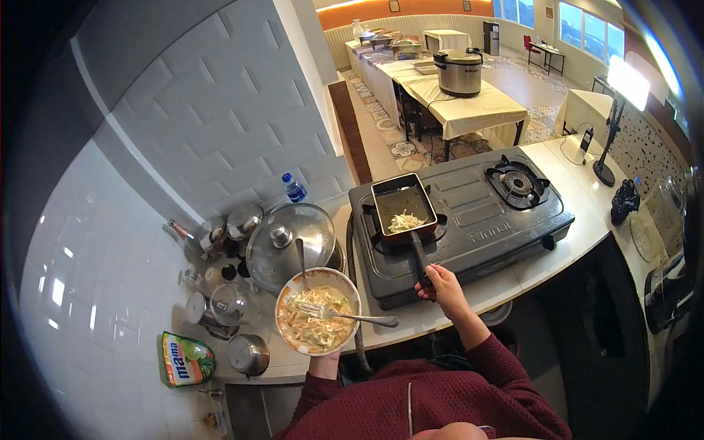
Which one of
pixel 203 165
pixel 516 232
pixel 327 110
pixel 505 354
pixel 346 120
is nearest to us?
pixel 505 354

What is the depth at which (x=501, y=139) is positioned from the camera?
6.174 ft

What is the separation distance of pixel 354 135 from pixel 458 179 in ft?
3.699

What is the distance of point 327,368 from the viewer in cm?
37.7

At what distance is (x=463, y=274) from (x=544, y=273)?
317 millimetres

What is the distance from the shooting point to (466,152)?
210.1 centimetres

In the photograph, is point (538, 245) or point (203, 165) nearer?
point (538, 245)

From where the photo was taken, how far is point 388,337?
570mm

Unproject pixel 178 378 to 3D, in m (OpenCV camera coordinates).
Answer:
(-0.572, 0.494, 0.426)

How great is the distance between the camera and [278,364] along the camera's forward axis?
591 millimetres

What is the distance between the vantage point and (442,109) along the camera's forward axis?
1454mm

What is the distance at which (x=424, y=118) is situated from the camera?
88.62 inches

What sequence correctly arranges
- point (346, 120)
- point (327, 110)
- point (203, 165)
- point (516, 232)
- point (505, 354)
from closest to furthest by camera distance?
point (505, 354) → point (516, 232) → point (203, 165) → point (327, 110) → point (346, 120)

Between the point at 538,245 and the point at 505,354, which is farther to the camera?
the point at 538,245

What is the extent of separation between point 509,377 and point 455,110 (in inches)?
64.98

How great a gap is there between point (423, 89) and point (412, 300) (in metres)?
1.876

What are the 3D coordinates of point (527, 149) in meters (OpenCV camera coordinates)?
(0.763, -0.339, 0.742)

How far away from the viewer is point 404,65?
6.789 feet

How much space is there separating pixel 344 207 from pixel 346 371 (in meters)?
0.578

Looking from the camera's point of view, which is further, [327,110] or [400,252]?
[327,110]

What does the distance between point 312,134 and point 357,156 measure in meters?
1.104

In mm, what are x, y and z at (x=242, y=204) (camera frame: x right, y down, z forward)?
(-438, -84, 795)

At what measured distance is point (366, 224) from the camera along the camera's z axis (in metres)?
0.641
